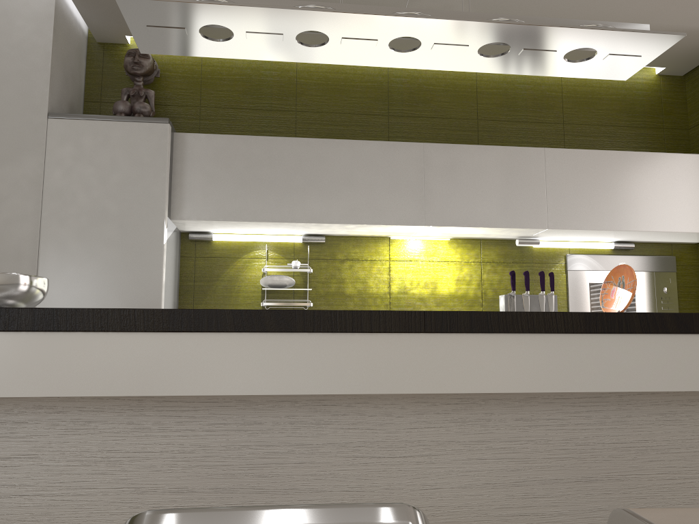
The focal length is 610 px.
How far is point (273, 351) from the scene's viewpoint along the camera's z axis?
55.1 inches

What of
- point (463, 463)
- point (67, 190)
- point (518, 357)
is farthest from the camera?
point (67, 190)

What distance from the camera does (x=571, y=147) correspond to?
3536 millimetres

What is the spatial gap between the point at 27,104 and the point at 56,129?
170 mm

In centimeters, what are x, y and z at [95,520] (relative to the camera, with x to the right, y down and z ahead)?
(-63, 64, 150)

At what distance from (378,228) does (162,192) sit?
3.48 feet

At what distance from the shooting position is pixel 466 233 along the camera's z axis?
323 cm

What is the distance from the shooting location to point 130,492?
1515 millimetres

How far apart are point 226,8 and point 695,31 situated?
8.68ft

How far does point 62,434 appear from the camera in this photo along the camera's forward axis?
151 centimetres

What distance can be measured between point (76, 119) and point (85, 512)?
188 centimetres

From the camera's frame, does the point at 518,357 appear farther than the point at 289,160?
No

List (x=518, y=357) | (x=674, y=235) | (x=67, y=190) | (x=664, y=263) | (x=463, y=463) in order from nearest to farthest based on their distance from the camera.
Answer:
(x=518, y=357) → (x=463, y=463) → (x=67, y=190) → (x=674, y=235) → (x=664, y=263)

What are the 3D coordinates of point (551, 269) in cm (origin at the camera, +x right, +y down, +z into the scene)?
(114, 4, 342)

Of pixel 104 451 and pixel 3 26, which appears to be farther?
pixel 3 26

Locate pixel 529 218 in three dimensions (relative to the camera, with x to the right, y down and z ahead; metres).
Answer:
(0.92, -0.22, 3.09)

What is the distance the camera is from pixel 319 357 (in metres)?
1.41

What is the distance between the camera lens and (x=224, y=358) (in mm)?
1385

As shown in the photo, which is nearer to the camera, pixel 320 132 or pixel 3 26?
pixel 3 26

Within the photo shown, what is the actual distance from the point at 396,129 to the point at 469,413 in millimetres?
2127

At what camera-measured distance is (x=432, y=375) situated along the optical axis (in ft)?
4.72

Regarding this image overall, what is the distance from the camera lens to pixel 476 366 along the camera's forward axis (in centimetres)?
145

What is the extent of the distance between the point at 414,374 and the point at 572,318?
1.38 ft
